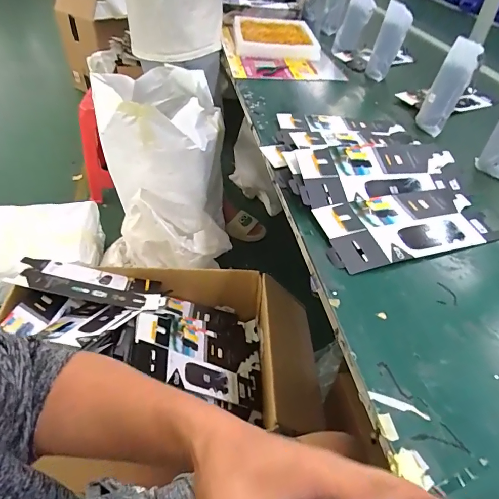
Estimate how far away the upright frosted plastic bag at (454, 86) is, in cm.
92.6
